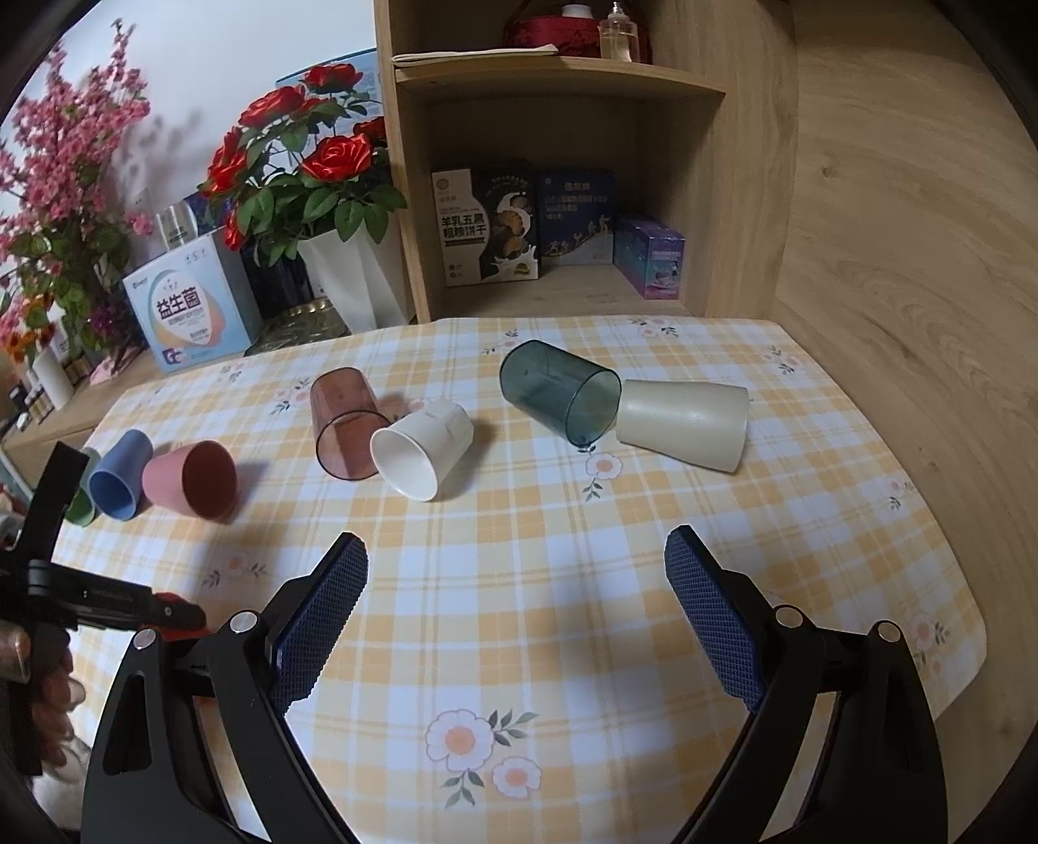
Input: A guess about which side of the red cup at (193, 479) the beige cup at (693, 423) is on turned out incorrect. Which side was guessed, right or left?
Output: left
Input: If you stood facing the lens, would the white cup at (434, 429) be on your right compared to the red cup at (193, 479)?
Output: no
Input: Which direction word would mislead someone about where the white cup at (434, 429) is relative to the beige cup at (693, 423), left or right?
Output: right
